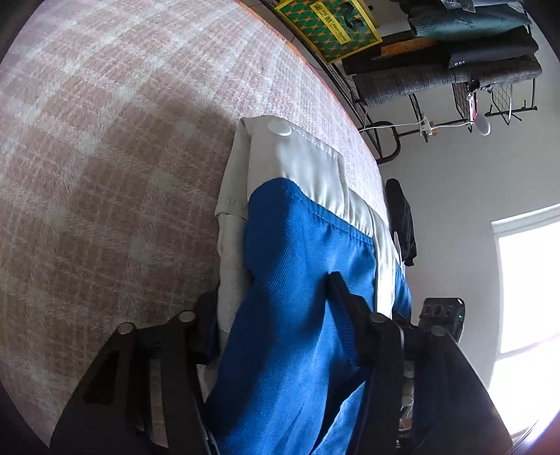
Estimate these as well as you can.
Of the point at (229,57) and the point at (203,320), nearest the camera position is the point at (203,320).
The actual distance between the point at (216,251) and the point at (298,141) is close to 83 millimeters.
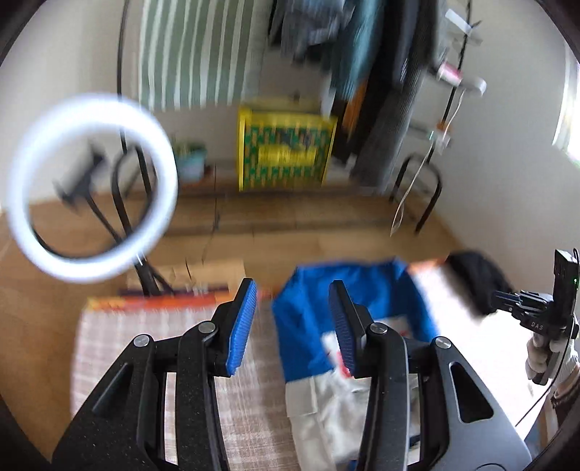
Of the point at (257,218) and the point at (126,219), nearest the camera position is the point at (126,219).
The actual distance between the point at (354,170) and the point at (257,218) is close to 466 millimeters.
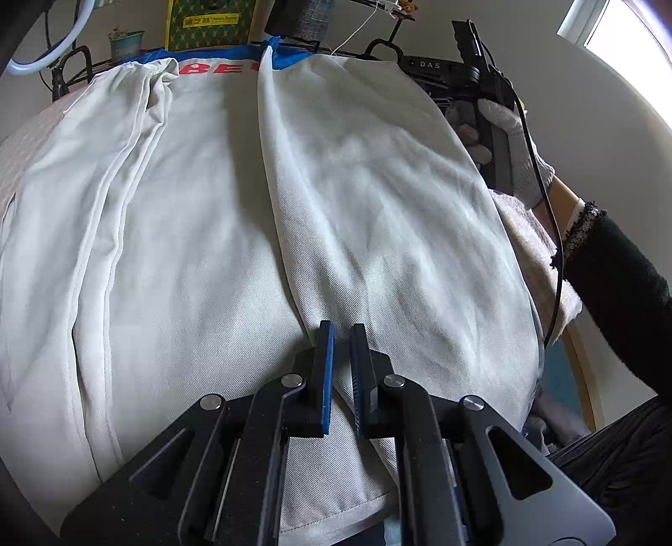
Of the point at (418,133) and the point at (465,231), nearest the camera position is the point at (465,231).
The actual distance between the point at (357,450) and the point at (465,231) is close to 151 millimeters.
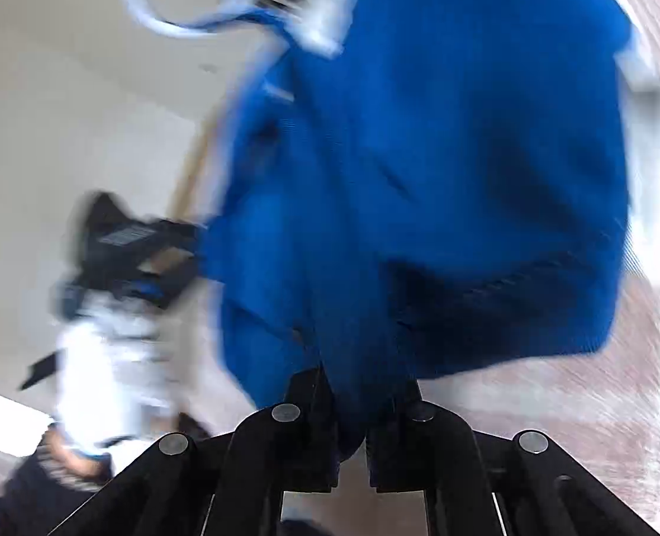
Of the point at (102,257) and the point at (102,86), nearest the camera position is the point at (102,257).
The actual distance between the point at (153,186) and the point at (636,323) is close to 2641 millimeters.
